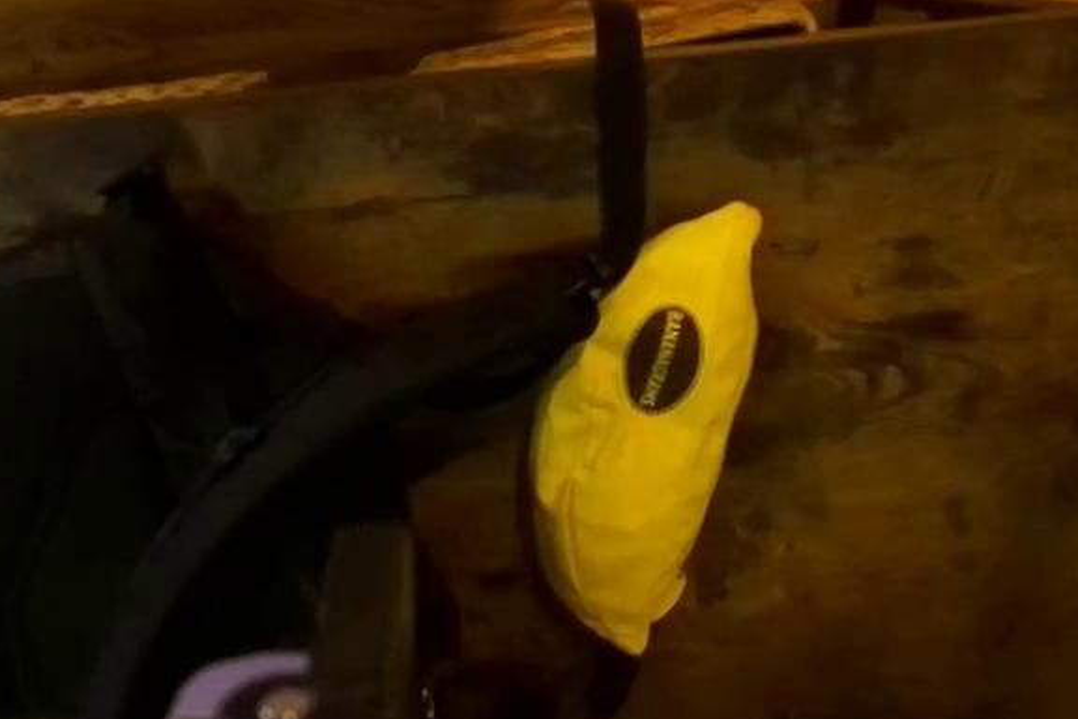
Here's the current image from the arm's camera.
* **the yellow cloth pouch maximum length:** 18.3 cm.
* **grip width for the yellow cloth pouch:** 8.1 cm.
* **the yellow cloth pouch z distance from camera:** 58.6 cm.
